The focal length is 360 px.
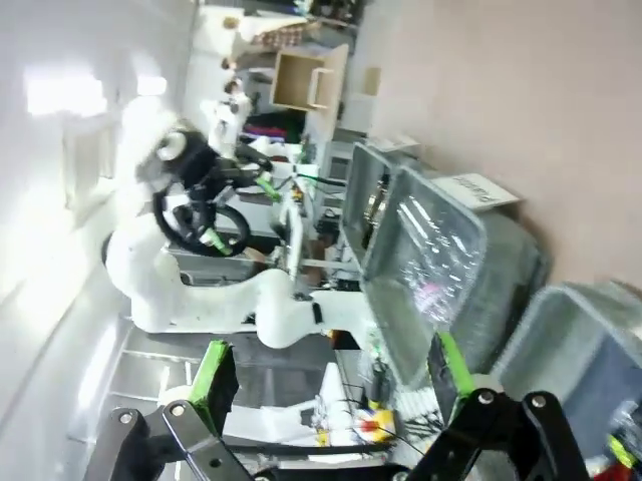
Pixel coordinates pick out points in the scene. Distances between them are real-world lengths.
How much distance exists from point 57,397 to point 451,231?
2.968 metres

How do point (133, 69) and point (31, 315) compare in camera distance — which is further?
point (133, 69)

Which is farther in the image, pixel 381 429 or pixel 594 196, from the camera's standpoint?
pixel 381 429

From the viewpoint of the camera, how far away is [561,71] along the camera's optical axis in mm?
310

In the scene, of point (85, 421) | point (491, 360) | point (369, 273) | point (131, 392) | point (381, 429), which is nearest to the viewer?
point (491, 360)

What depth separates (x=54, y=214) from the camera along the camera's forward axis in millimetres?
2166

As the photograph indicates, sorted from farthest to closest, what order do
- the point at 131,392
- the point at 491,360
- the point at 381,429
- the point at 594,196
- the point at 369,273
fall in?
the point at 131,392 > the point at 381,429 > the point at 369,273 > the point at 491,360 > the point at 594,196

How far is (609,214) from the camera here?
0.852ft

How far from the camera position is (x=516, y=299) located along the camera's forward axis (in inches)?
13.36

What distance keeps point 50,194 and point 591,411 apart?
291.9 cm

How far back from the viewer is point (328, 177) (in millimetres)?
2287

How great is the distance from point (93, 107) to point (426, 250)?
10.424ft

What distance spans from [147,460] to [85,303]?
3.338 meters

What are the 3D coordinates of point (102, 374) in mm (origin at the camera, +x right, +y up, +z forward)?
(-2092, -1204, 2908)

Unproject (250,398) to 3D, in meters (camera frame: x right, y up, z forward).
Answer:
(-0.779, -1.636, 3.704)

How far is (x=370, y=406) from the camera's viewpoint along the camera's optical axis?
3.505 ft

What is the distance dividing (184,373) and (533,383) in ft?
11.552

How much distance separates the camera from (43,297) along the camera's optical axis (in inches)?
79.63

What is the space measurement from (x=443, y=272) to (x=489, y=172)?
0.554 ft

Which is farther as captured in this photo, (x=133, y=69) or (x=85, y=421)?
(x=133, y=69)

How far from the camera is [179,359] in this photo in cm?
340.2

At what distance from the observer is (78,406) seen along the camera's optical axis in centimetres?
239.3

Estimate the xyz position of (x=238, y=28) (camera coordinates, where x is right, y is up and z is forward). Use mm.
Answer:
(-1150, 3034, 4306)
